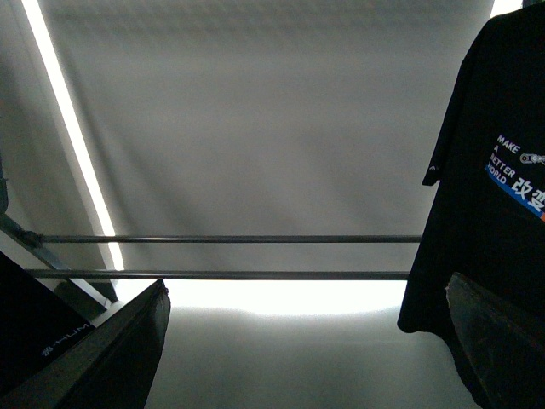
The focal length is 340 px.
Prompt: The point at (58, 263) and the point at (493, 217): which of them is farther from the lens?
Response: point at (58, 263)

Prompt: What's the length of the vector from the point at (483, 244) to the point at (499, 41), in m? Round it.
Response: 0.37

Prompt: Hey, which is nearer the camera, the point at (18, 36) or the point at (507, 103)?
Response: point at (507, 103)

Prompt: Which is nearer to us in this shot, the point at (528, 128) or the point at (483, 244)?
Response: point at (528, 128)

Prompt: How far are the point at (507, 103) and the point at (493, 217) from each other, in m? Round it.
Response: 0.21

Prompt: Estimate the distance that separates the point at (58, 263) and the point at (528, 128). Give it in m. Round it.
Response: 1.43

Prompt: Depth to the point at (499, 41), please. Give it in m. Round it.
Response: 0.56

